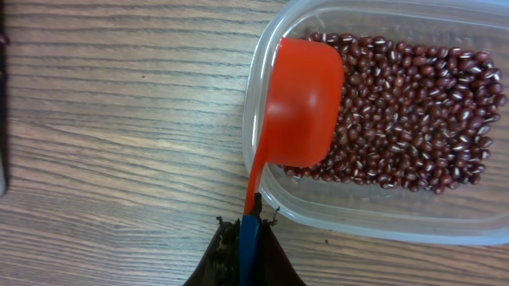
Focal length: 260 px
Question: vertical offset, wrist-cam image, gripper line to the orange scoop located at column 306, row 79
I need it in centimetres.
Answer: Target offset 5.0 cm up.

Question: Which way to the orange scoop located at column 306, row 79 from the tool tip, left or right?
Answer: My answer: right.

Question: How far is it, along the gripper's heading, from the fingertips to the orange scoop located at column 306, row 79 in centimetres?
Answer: Still 3.8 cm.

